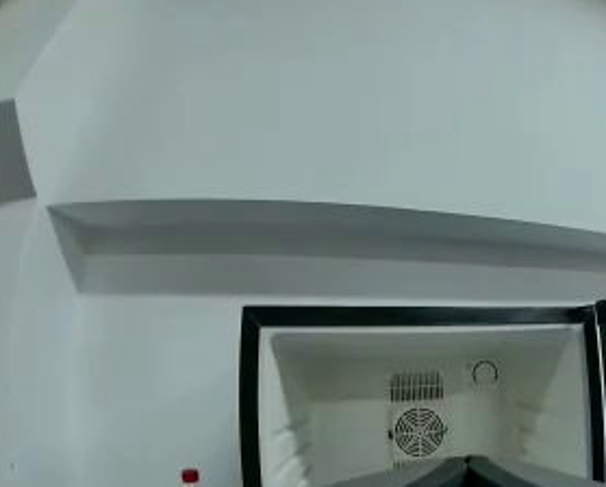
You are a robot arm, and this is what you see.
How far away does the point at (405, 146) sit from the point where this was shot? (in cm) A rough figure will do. 66 cm
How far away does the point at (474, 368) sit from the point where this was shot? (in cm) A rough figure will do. 46 cm
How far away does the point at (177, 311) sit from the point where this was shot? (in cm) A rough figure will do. 73 cm
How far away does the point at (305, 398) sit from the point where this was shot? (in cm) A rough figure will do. 46 cm
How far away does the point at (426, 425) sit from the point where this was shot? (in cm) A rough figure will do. 44 cm
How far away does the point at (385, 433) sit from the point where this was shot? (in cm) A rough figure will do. 46 cm
